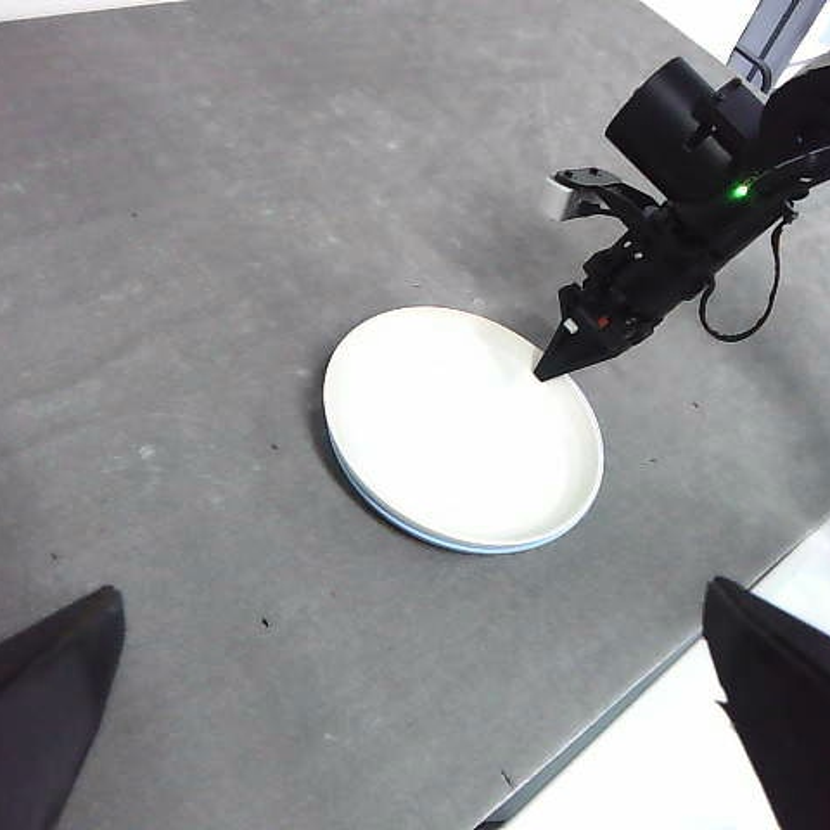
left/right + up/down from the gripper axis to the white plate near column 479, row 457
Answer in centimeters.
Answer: right: 4.2, down: 14.8
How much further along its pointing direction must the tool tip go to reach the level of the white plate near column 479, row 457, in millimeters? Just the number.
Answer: 397
